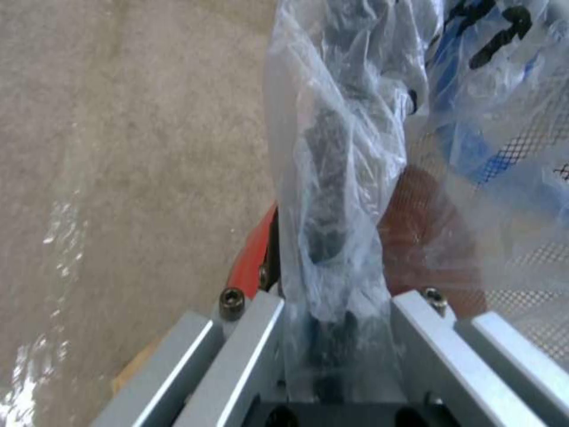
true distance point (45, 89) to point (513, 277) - 24 in
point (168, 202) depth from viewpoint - 18 in
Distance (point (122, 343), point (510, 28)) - 17 in
